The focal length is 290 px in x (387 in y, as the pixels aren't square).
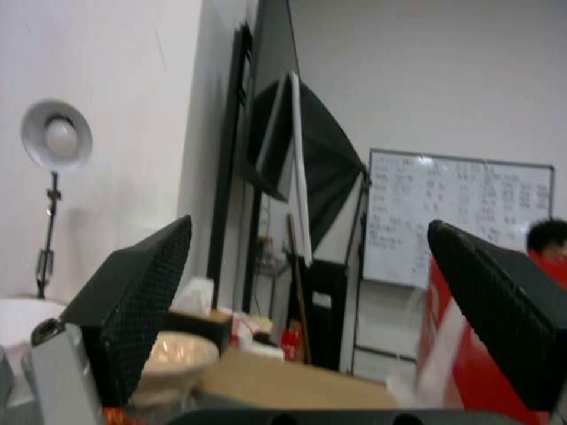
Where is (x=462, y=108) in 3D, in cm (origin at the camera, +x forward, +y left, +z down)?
(249.1, -155.2, -68.3)

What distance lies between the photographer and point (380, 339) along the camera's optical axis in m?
2.641

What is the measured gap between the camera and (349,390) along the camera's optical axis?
2.371 feet

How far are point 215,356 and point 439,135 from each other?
2555mm

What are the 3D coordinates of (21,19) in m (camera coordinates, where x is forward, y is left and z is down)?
(1.002, 0.927, -0.510)

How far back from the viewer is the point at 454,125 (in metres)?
2.498

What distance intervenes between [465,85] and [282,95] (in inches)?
83.35

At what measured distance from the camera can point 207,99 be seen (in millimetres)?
1003

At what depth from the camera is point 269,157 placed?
109.8 cm

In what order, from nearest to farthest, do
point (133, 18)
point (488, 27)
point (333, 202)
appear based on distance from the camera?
1. point (133, 18)
2. point (333, 202)
3. point (488, 27)

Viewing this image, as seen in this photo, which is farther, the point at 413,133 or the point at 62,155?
the point at 413,133

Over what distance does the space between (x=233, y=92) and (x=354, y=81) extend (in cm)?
201.1

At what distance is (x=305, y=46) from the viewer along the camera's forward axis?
9.181 feet

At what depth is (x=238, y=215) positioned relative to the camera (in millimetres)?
1272

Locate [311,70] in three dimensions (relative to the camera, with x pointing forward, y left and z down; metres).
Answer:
(2.773, -0.258, -1.036)

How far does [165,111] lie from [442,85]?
2485 mm

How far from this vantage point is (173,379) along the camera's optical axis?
1.721 ft

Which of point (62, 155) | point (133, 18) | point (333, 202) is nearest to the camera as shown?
point (62, 155)

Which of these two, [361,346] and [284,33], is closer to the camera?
[284,33]

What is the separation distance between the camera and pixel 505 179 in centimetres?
229.5

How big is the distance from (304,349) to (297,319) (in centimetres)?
22.5

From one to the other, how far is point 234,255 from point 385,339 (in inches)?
75.57

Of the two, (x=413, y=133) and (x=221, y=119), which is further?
(x=413, y=133)
